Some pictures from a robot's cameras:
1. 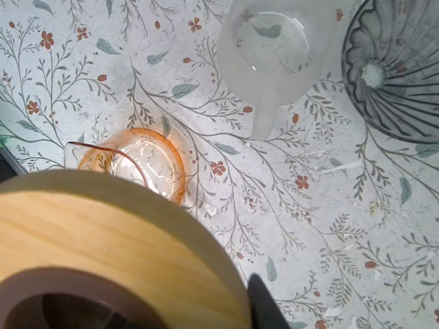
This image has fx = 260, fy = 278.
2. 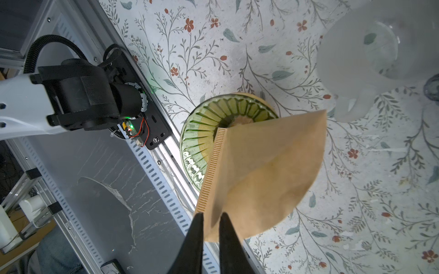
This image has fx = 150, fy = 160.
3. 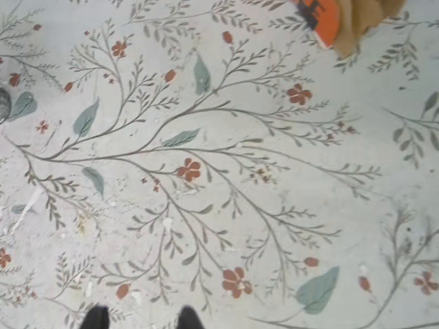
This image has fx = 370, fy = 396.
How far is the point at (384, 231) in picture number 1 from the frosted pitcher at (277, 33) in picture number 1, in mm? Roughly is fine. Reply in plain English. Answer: They're about 216 millimetres apart.
